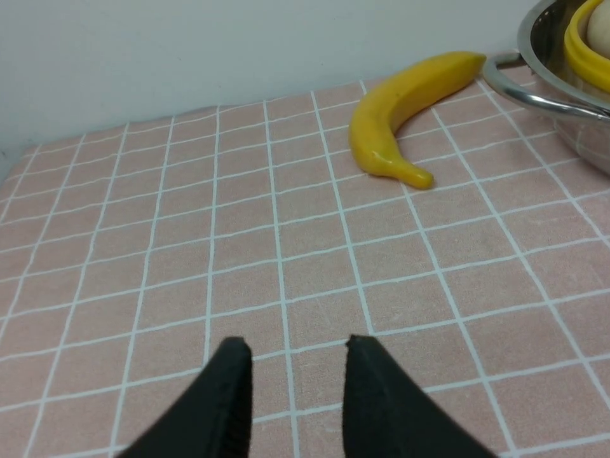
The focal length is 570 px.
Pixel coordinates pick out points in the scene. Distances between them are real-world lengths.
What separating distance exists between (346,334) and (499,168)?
0.173 meters

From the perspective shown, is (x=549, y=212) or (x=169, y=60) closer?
(x=549, y=212)

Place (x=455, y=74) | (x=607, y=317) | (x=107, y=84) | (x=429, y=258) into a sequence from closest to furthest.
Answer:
(x=607, y=317) → (x=429, y=258) → (x=455, y=74) → (x=107, y=84)

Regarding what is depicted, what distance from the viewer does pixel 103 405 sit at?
11.73 inches

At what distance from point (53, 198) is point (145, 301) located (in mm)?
175

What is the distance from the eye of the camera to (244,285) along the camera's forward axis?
0.352 meters

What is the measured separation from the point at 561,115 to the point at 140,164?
332mm

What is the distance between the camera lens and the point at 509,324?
29.6 centimetres

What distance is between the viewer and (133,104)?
1.803ft

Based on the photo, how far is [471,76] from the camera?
0.489 metres

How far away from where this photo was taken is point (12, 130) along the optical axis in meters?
0.560

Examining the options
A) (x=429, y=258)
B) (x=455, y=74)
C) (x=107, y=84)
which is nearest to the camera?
(x=429, y=258)

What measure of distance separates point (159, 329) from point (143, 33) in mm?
293

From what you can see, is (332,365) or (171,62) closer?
(332,365)

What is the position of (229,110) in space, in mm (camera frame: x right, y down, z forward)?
(-72, -112, 543)

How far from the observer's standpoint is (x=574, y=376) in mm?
267

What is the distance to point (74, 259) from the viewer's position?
40.2cm

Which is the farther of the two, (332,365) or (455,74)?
(455,74)

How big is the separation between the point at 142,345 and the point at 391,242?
16.2cm

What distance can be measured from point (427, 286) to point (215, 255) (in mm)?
140

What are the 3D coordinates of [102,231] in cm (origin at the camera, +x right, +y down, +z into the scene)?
(-15.1, 0.2, 42.3)

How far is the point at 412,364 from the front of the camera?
0.940 ft

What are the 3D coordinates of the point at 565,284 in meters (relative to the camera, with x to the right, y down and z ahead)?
(0.138, 0.029, 0.311)
